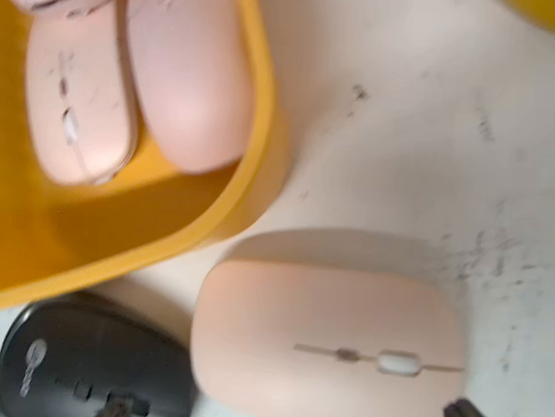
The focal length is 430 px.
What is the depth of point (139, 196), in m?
0.218
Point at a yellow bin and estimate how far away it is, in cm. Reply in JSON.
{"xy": [69, 226], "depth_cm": 22.3}
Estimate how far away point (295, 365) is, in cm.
16.1
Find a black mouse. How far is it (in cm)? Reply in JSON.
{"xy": [82, 354], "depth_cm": 18.6}
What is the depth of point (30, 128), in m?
0.239
